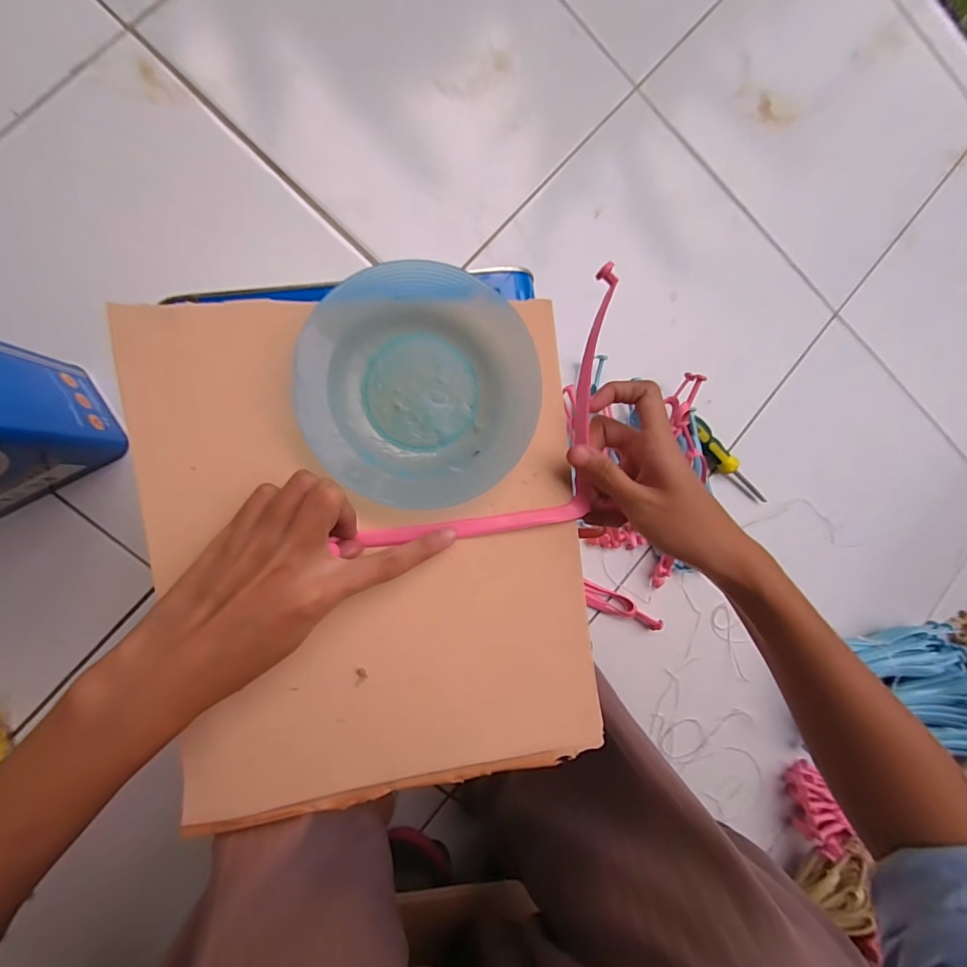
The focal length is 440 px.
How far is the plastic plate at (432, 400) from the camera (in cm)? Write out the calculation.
Opposite edges: (416, 260), (416, 510)
Physical size ≈ 14.0 cm
Size in the image = 510 − 260 = 250 px
Distance from the camera = focal length × physical size / size in the image = 440 × 14.0 / 250 = 24.6 cm
